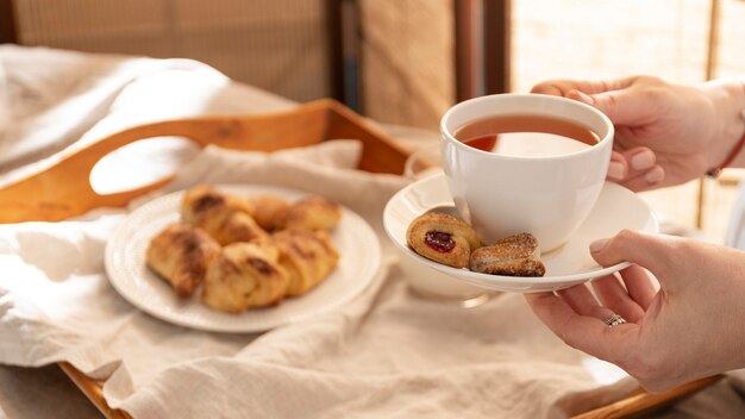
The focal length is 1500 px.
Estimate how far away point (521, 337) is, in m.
1.076
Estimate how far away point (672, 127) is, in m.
1.011
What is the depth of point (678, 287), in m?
0.848
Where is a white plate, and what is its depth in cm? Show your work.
Position in the image: (251, 320)
Opposite edges: (106, 268), (375, 270)
Span in pixels = √((375 - 106)² + (270 - 268)²) = 269 px
Physical span ≈ 20.5 cm
Depth = focal length × physical span / span in pixels = 1500 × 20.5 / 269 = 114.3 cm
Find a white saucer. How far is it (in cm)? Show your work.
Position in the image: (555, 262)
Opposite edges: (386, 229), (657, 231)
Span in pixels = √((657 - 386)² + (231 - 229)²) = 271 px
Physical span ≈ 16.0 cm
Depth = focal length × physical span / span in pixels = 1500 × 16.0 / 271 = 88.6 cm
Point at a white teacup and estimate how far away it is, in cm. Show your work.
Position in the image: (526, 174)
Opposite edges: (443, 167), (606, 174)
Span in pixels = √((606 - 443)² + (174 - 167)²) = 163 px
Physical span ≈ 9.1 cm
Depth = focal length × physical span / span in pixels = 1500 × 9.1 / 163 = 83.7 cm
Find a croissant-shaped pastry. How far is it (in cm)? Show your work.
Position in the image: (244, 279)
Opposite edges: (202, 291), (282, 268)
Span in pixels = √((282 - 202)² + (291 - 268)²) = 83 px
Physical span ≈ 6.1 cm
Depth = focal length × physical span / span in pixels = 1500 × 6.1 / 83 = 110.2 cm
